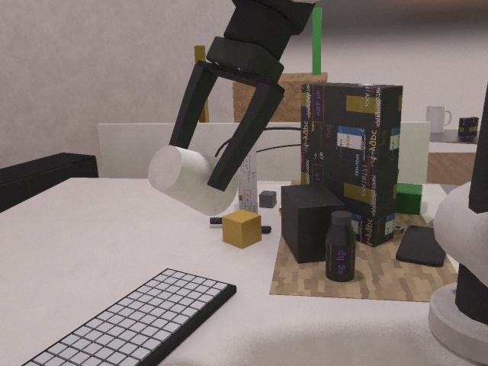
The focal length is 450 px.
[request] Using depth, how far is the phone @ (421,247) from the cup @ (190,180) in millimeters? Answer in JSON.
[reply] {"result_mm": 509}
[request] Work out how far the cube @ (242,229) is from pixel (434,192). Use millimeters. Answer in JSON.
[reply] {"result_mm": 546}
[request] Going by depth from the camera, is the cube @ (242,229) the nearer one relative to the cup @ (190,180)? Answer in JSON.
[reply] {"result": false}
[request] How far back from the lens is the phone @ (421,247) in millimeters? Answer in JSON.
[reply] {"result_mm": 777}
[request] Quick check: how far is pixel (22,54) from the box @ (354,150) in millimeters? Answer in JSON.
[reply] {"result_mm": 2647}
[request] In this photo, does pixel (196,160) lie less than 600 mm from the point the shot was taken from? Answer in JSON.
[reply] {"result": true}
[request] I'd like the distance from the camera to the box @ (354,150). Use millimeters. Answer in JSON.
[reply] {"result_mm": 792}
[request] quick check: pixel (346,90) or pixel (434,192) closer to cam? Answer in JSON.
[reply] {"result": "pixel (346,90)"}
